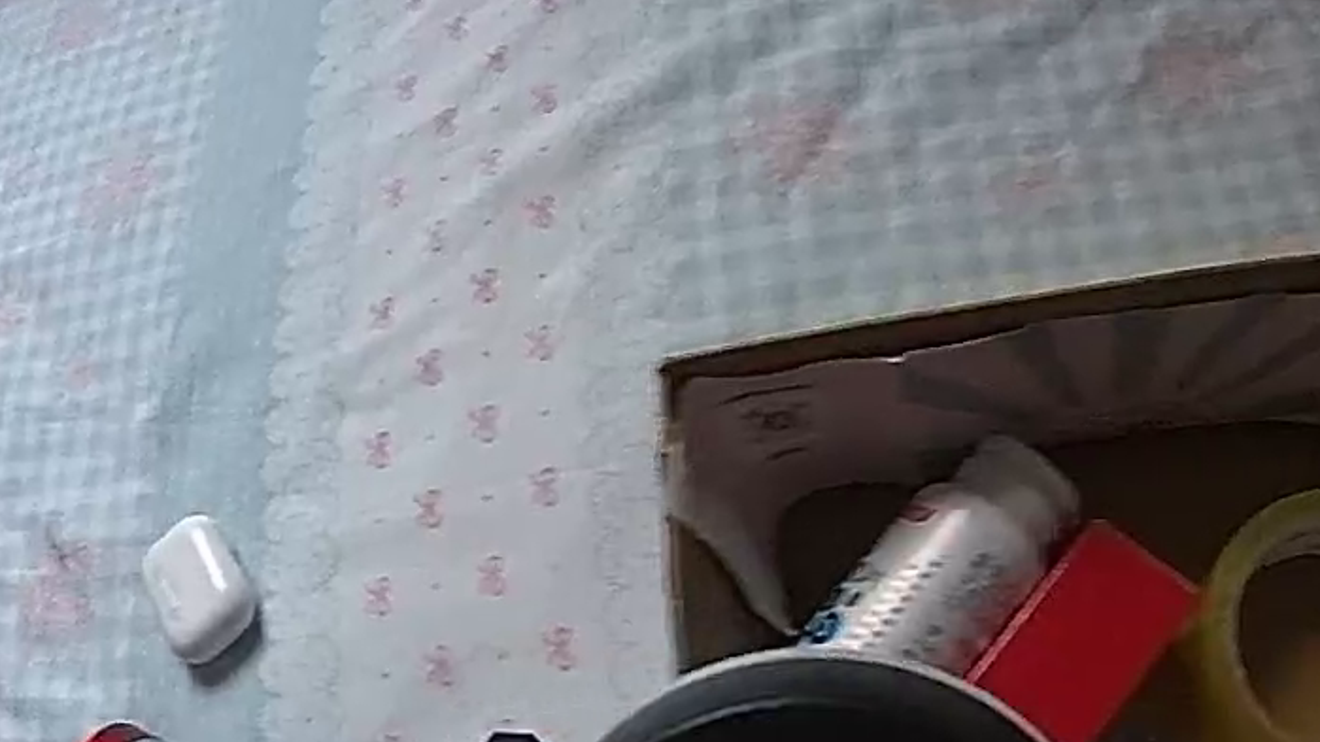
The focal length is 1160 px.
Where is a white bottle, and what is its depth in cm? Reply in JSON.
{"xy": [947, 552], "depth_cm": 34.5}
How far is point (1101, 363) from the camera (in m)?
0.344
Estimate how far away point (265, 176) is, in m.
0.500
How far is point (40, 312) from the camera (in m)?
0.492
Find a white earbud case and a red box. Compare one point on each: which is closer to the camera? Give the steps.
White earbud case: pixel (195, 590), depth ≈ 41.5 cm
Red box: pixel (1088, 656), depth ≈ 33.6 cm
Depths: 33.6 < 41.5
Answer: red box
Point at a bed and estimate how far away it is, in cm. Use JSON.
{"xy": [814, 33], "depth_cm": 48.0}
